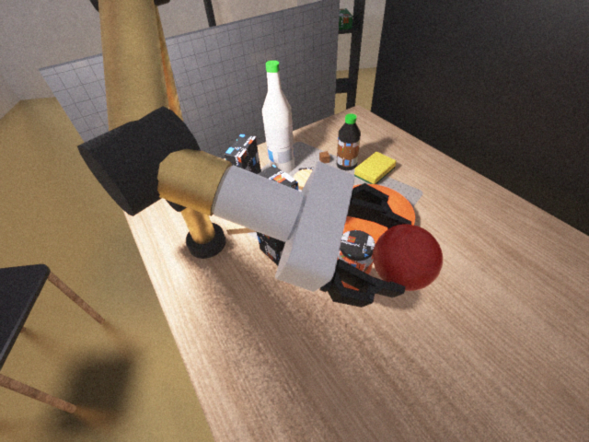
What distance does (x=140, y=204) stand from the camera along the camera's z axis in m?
0.257

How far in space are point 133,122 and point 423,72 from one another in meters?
0.987

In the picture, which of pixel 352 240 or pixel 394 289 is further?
pixel 352 240

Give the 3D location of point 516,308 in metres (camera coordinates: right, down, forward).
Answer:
(0.435, 0.172, 0.613)

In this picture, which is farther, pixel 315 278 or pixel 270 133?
pixel 270 133

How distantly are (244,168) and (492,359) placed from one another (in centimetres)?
62.7

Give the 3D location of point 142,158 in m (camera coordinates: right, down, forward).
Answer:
(-0.119, -0.049, 0.245)

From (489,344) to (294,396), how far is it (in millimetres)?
365

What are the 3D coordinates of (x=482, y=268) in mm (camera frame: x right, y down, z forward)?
(408, 103, 679)

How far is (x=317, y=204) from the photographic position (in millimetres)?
273

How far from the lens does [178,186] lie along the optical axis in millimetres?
258

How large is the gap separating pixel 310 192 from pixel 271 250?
423 mm

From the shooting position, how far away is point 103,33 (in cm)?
29.2

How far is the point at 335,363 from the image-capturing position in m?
0.562

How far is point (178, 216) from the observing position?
2.726 feet

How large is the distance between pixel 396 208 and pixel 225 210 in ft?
2.039

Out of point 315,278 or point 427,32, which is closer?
point 315,278

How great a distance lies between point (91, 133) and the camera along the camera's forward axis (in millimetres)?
880

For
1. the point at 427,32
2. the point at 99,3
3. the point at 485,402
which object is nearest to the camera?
the point at 99,3

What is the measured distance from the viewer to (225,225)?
0.802m

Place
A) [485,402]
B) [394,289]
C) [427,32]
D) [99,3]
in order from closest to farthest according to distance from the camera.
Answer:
[394,289], [99,3], [485,402], [427,32]

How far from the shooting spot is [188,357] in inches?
22.88

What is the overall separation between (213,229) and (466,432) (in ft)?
1.956
